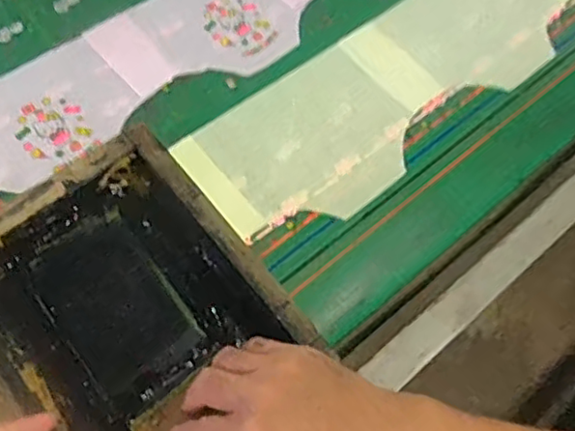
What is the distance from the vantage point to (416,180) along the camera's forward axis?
27.20 inches

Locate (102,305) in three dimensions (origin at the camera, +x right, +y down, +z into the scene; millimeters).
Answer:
(-169, 82, 553)

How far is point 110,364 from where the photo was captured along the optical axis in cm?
53.2

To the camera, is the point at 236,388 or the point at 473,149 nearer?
the point at 236,388

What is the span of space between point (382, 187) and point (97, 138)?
30.3cm

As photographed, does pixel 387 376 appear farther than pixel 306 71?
No

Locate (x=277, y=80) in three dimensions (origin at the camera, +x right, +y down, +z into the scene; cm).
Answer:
(-1.3, -15.3, 70.2)

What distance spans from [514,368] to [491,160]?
0.980 metres

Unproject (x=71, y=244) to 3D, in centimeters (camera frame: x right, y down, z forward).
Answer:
(-20.2, 2.7, 56.1)

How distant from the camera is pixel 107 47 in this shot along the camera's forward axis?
66.8cm

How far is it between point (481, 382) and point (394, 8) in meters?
1.121

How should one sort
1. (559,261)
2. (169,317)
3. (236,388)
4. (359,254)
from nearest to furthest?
1. (236,388)
2. (169,317)
3. (359,254)
4. (559,261)

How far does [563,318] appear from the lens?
1.527 meters

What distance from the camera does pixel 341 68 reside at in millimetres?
724

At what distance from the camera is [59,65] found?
648mm

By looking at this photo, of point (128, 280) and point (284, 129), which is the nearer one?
point (128, 280)

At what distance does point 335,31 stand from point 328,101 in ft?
0.317

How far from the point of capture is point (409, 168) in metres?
0.690

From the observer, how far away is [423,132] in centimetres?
70.3

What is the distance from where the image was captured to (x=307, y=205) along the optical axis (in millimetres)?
635

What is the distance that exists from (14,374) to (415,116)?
0.488 meters

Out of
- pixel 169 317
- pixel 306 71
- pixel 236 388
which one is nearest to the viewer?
pixel 236 388

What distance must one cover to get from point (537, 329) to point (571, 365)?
0.132 metres
